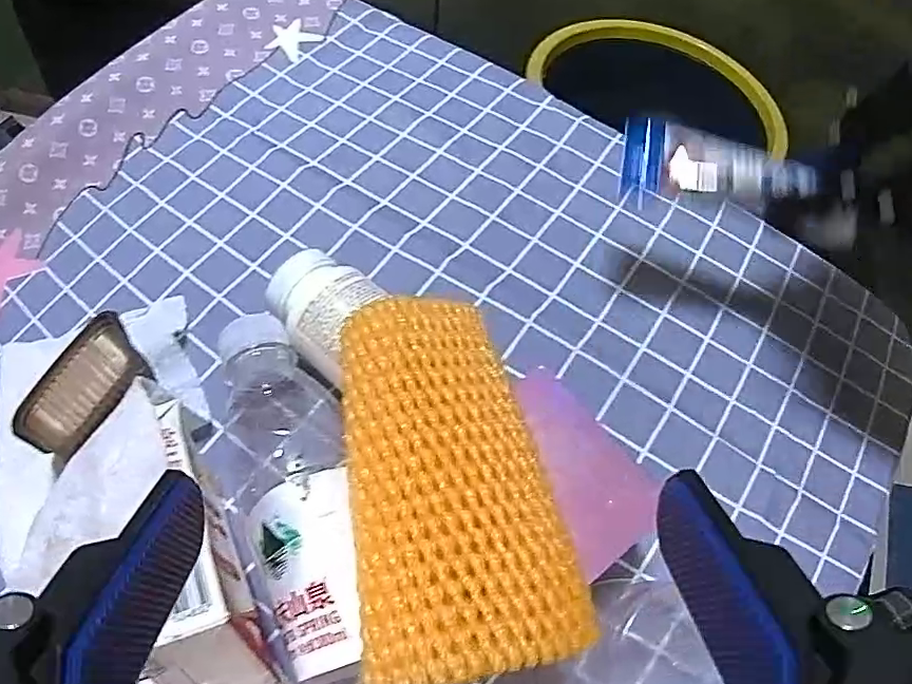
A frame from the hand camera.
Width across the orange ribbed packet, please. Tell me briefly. About 0.061m, judging by the image.
